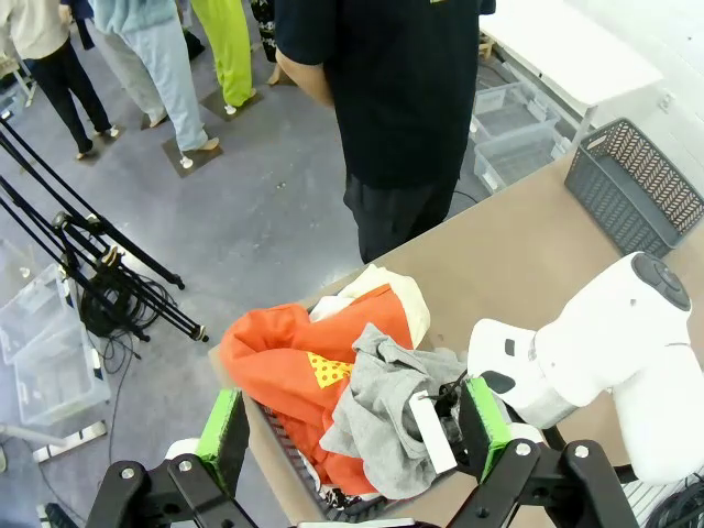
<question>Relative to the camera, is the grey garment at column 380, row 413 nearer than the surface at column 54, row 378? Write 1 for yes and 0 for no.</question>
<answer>1</answer>
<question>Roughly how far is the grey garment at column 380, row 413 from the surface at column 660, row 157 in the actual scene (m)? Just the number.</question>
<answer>0.84</answer>
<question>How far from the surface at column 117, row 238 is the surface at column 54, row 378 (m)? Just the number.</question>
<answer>0.95</answer>
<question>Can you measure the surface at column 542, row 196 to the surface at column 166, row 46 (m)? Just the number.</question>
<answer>1.59</answer>
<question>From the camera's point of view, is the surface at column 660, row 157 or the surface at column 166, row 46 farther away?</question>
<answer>surface at column 166, row 46</answer>
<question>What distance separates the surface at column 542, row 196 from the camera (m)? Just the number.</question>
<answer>0.79</answer>
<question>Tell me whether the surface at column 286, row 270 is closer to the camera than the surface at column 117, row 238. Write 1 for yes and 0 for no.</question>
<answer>0</answer>
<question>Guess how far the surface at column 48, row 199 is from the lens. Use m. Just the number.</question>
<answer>2.12</answer>
